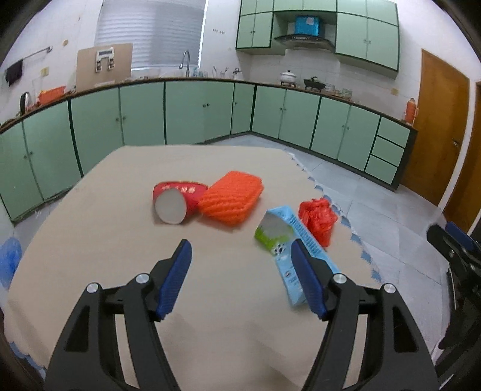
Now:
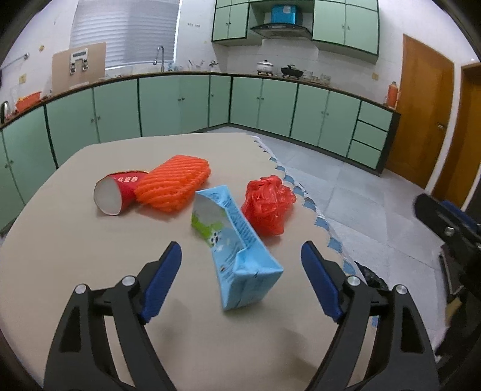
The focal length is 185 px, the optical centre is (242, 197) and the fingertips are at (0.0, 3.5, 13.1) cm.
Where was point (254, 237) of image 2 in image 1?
[319, 249]
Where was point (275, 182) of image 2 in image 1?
[326, 204]
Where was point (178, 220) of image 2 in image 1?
[242, 232]
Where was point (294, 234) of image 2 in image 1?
[335, 247]
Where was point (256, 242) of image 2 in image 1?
[321, 254]
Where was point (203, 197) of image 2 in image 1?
[272, 215]
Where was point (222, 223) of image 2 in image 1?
[288, 237]
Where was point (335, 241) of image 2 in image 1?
[366, 254]
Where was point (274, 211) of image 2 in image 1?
[328, 229]
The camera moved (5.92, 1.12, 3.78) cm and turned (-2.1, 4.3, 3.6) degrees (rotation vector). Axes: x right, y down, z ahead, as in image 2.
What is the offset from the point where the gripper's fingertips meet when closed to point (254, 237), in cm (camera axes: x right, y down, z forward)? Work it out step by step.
In image 1: (319, 249)
Lens distortion: too large to triangulate
Estimated depth: about 14.3 cm
Right of the camera = (x - centre x) * depth / focal length = (254 - 242) * 14.3 / 185 = 0.9 cm
Down from the camera = (y - centre y) * depth / focal length = (237 - 197) * 14.3 / 185 = 3.1 cm
Offset = (right, down, depth) - fingertips = (0.9, 3.1, 14.3) - (0.0, 3.5, 13.1) = (0.9, -0.4, 1.2) cm
Between the fingers? maybe
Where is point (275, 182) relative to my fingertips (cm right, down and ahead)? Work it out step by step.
In image 1: (326, 204)
Lens distortion: too large to triangulate
Estimated depth: about 20.5 cm
Right of the camera = (x - centre x) * depth / focal length = (275 - 242) * 20.5 / 185 = 3.7 cm
Down from the camera = (y - centre y) * depth / focal length = (182 - 197) * 20.5 / 185 = -1.7 cm
Offset = (right, down, depth) - fingertips = (3.7, -1.7, 20.5) - (0.0, 3.5, 13.1) = (3.7, -5.2, 7.4) cm
Between the fingers? no
